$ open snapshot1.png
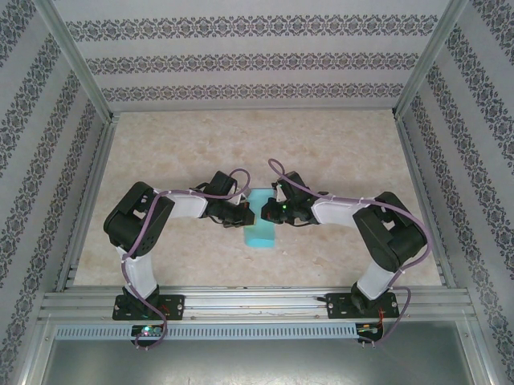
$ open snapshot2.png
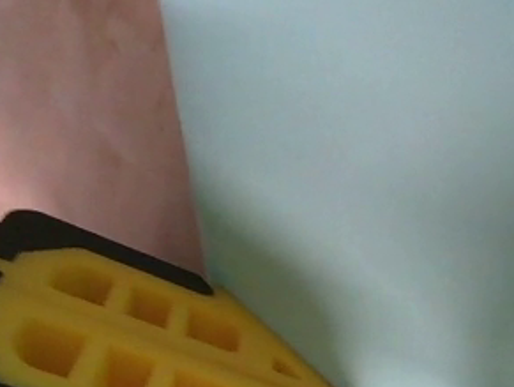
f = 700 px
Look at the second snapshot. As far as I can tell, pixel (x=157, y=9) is 14.8 centimeters from the camera.
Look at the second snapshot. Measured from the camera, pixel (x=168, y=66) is 14.9 centimeters away.
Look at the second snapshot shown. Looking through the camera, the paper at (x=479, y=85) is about 9.5 centimeters away.
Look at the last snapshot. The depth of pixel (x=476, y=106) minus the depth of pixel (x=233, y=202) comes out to -4.3 centimeters.
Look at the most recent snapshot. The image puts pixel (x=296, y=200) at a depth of 12.7 centimeters.
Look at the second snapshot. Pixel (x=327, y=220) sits 12.2 centimeters from the camera.
